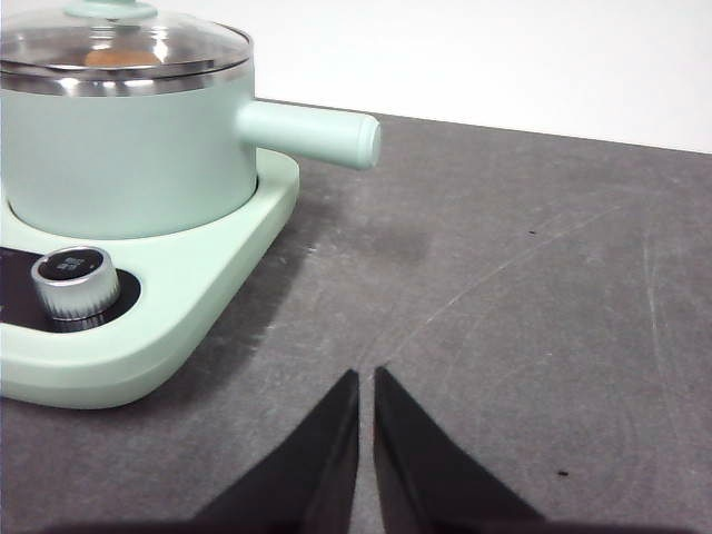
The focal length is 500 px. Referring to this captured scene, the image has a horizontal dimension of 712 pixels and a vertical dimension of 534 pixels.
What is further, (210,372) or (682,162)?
(682,162)

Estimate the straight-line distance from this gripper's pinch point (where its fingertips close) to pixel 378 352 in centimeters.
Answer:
18.3

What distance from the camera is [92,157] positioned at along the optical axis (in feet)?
0.844

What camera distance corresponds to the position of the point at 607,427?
0.270m

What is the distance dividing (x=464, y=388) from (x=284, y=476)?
223 millimetres

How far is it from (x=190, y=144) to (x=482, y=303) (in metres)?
0.216

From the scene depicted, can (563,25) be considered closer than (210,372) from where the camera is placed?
No

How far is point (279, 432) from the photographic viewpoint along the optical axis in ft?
0.824

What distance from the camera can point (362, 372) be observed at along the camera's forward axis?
290 millimetres

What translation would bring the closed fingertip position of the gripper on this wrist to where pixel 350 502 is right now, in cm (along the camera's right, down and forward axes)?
(-0.4, 2.1, -1.7)

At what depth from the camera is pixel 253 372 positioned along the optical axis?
0.929ft

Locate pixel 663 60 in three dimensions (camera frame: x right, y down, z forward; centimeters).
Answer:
(36.6, -25.1, 61.6)

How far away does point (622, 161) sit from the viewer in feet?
2.029

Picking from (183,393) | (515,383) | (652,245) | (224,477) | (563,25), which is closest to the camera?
(224,477)

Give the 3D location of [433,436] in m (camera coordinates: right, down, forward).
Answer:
(0.012, 0.030, 0.087)

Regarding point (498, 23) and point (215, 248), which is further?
point (498, 23)

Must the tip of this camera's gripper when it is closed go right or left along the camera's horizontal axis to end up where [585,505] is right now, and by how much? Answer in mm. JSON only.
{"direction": "right", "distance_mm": 100}

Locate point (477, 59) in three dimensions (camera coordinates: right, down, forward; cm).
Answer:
(14.8, -27.0, 66.0)

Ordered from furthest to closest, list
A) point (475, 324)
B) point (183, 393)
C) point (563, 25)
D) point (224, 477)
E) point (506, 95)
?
point (506, 95) → point (563, 25) → point (475, 324) → point (183, 393) → point (224, 477)

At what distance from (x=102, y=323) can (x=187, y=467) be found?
0.076 m

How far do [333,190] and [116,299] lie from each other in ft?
0.919

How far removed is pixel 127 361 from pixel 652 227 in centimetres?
45.7

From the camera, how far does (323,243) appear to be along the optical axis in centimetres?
40.7

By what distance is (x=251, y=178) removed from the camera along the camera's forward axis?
0.334 meters

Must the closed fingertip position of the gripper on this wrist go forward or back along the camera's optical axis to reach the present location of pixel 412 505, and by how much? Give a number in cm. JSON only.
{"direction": "back", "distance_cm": 4.9}

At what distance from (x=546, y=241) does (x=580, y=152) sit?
0.856 ft

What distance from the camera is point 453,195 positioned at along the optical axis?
0.503 m
